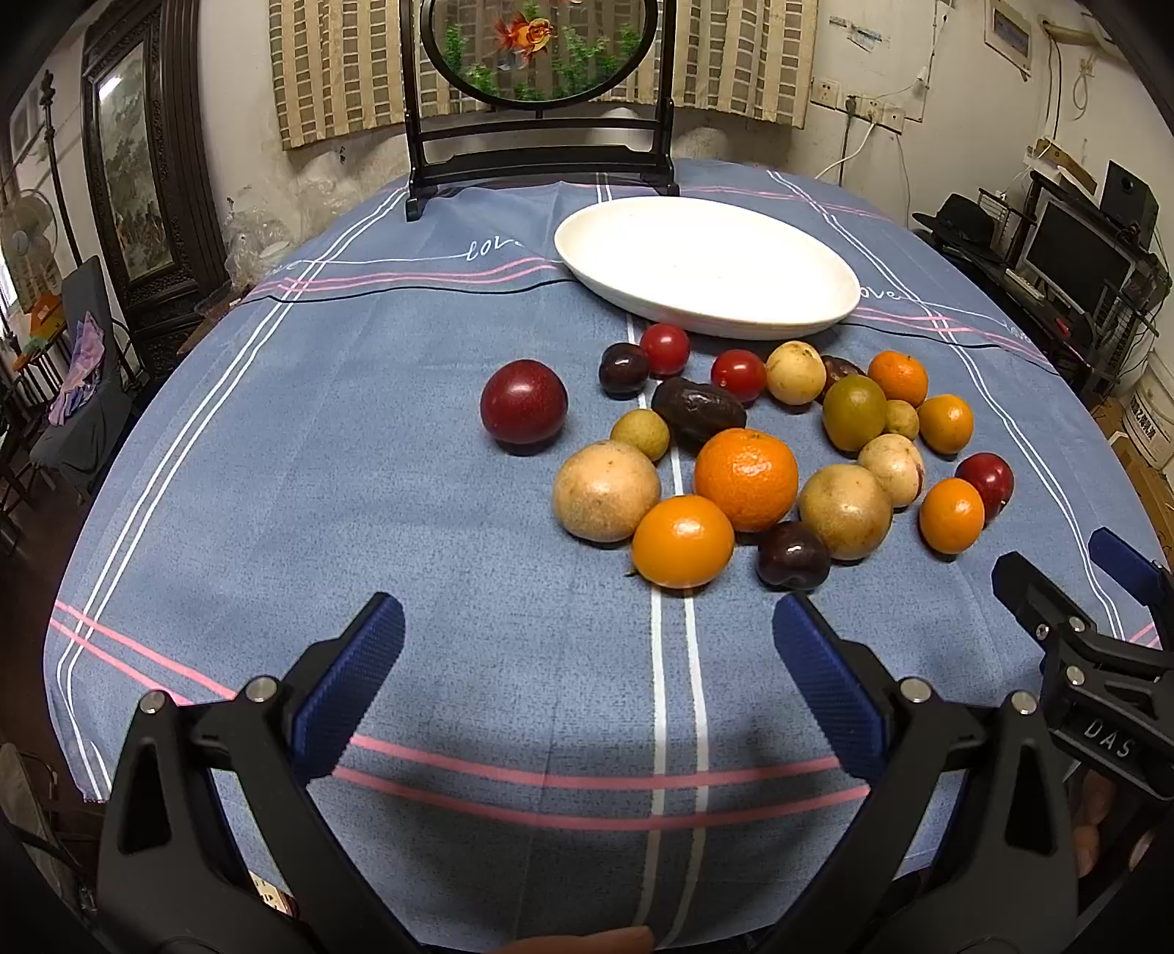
> Which one is closer to the lens, the white oval plate at <704, 265> or the blue tablecloth at <366, 456>, in this image? Reply in plain English.
The blue tablecloth, by the look of it.
> Which one is closer to the lens, the round goldfish screen at <539, 88> or the red plum at <523, 402>, in this image? Reply in plain English.
The red plum, by the look of it.
> From this photo, how wide is the red plum at <523, 402>? Reply in plain English.
About 4.1 centimetres.
